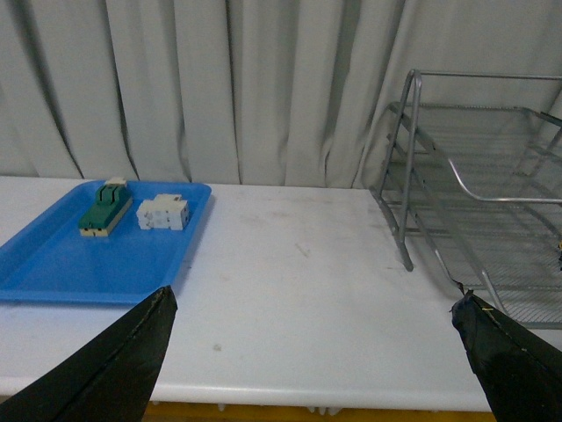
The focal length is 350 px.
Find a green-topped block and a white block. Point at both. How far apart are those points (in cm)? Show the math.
Green-topped block: at (104, 209), depth ≈ 59.2 cm
White block: at (162, 214), depth ≈ 58.4 cm
Gap across the image ≈ 10.1 cm
Depth gap = 59.2 − 58.4 = 0.8 cm
Straight-line distance = √(gap across the image² + depth gap²) = √(10.1² + 0.8²) = 10.1 cm
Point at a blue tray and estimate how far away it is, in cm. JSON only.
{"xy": [54, 263], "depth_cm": 52.1}
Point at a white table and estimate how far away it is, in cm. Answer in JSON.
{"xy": [299, 290], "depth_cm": 48.6}
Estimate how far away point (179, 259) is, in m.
0.49
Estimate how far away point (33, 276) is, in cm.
49.4
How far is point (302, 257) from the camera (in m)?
0.55
